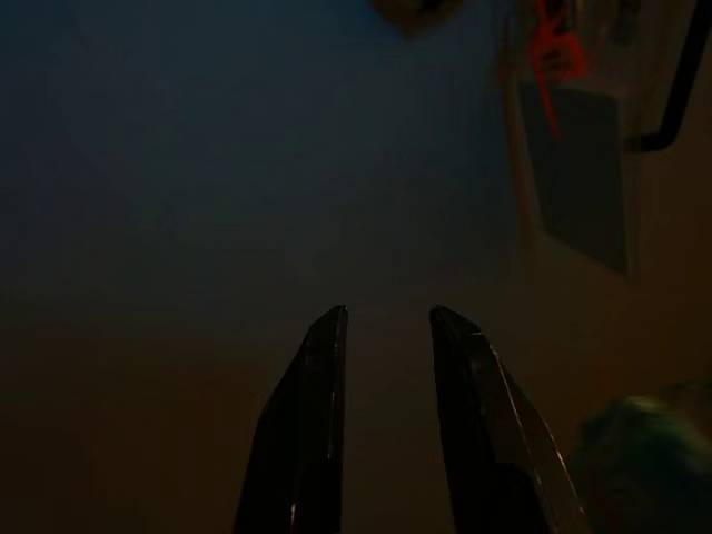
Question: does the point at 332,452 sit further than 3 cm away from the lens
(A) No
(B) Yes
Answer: (B)

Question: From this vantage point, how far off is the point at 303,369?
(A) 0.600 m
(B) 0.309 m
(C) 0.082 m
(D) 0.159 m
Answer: (C)

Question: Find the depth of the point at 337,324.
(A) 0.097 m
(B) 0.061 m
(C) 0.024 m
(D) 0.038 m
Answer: (A)

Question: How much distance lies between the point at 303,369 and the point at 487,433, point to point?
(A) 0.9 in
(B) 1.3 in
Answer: (B)

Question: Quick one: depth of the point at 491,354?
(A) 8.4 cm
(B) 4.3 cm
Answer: (A)

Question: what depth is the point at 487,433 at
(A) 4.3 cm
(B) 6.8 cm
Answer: (B)

